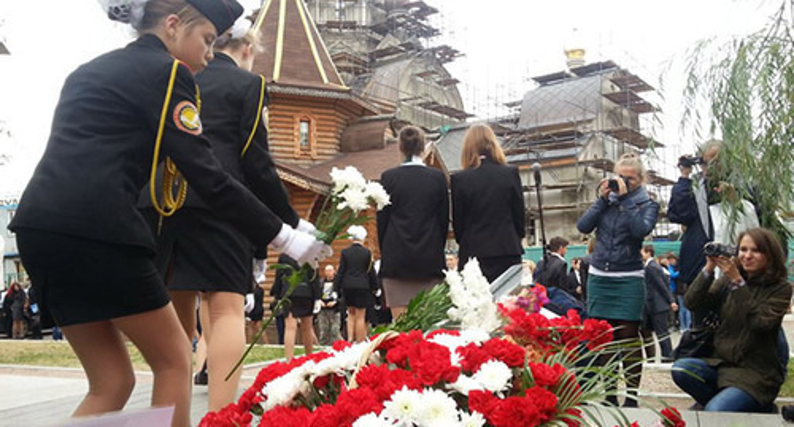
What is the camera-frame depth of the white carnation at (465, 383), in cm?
172.6
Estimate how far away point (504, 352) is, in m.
1.821
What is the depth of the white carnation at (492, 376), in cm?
173.2
